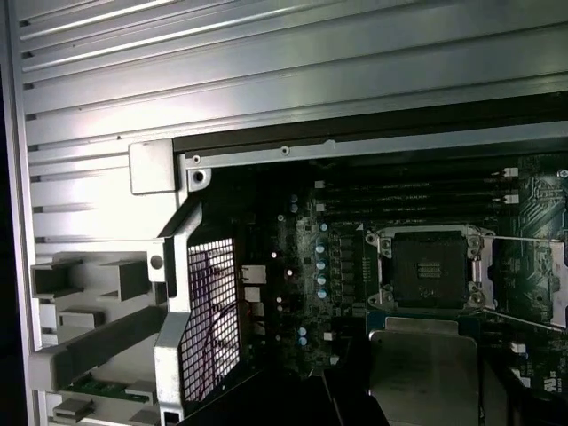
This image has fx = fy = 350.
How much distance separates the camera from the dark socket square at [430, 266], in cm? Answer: 28.6cm
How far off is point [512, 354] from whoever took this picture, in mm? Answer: 269mm
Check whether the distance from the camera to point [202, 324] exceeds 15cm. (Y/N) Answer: Y
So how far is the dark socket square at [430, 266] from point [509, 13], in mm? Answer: 213mm
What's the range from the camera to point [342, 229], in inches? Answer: 12.1in
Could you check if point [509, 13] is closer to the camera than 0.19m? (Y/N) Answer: N
